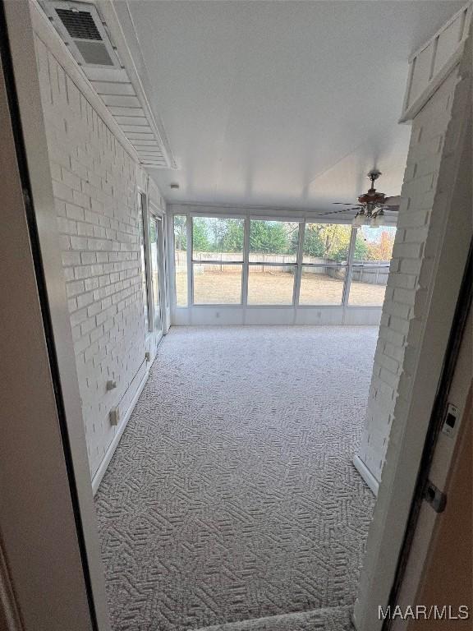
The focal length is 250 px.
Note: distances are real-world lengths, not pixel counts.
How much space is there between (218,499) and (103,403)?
1.04 m

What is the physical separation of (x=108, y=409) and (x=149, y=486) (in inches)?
24.7

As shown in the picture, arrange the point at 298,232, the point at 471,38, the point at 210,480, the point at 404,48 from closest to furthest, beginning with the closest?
the point at 471,38 → the point at 404,48 → the point at 210,480 → the point at 298,232

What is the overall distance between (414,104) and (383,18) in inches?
16.8

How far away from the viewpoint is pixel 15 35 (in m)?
0.46

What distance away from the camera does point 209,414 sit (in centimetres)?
253

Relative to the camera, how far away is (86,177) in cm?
161

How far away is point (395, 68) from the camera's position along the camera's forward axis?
1.33 m

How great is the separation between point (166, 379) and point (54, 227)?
9.33 ft

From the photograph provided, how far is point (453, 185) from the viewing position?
0.60m

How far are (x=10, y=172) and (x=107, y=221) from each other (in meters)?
1.67

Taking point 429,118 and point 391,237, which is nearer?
point 429,118

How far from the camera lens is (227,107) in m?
1.73

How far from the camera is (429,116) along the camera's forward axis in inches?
50.0

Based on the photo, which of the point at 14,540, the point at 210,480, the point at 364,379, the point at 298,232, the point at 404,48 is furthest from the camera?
the point at 298,232

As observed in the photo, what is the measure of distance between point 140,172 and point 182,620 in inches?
140

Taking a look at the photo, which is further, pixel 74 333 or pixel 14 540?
pixel 74 333

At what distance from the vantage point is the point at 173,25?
1113mm

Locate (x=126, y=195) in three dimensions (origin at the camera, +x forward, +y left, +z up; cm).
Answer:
(242, 105, 115)

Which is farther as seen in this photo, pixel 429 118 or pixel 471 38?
pixel 429 118

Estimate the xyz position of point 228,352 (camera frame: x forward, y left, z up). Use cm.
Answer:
(413, 13, -61)

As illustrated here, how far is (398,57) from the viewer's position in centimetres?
127

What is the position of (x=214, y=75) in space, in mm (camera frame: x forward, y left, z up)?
(1427, 123, 1355)
